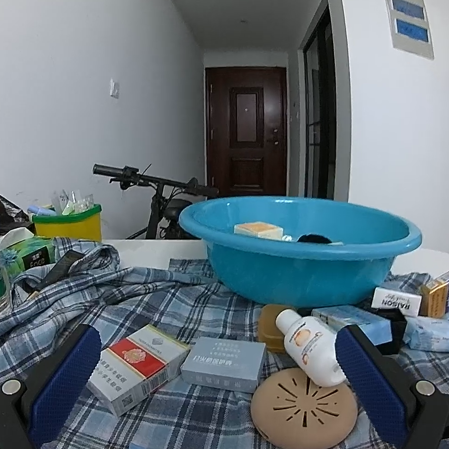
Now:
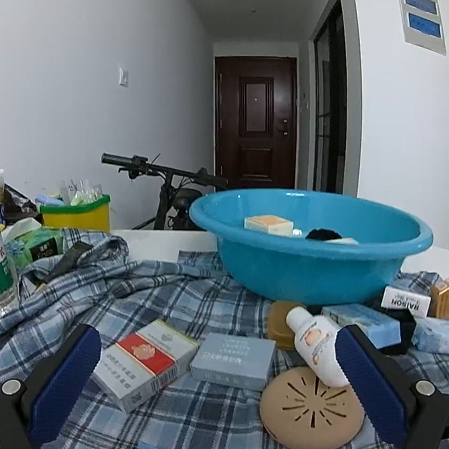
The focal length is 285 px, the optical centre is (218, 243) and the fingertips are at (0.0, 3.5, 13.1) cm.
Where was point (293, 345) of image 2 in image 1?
[283, 347]
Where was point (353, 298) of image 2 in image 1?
[343, 299]
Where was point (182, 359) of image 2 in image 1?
[173, 362]
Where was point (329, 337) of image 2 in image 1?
[318, 336]
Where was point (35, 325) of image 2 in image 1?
[27, 331]
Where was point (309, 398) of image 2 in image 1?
[300, 398]
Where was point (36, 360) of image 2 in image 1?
[28, 365]
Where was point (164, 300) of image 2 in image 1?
[155, 306]
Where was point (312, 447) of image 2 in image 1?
[305, 447]
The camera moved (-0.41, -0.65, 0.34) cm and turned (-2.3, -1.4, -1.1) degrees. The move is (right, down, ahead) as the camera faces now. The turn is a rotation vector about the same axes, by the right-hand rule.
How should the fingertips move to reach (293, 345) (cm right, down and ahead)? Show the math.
Match in image 1: (283, 347)
Lens distortion: too large to triangulate
Depth ≈ 25.4 cm
Right of the camera ≈ 7.2 cm
Down from the camera ≈ 9.8 cm
Offset = (right, down, depth) - fingertips = (7.2, 9.8, 25.4) - (0.0, 3.5, 13.1) = (7.2, 6.3, 12.3) cm
Between the fingers? no
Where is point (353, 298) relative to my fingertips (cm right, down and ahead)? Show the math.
Match in image 1: (343, 299)
Lens distortion: too large to triangulate
Depth ≈ 28.8 cm
Right of the camera ≈ 15.0 cm
Down from the camera ≈ 6.0 cm
Offset = (right, down, depth) - fingertips = (15.0, 6.0, 28.8) - (0.0, 3.5, 13.1) = (15.0, 2.5, 15.7) cm
Between the fingers? no
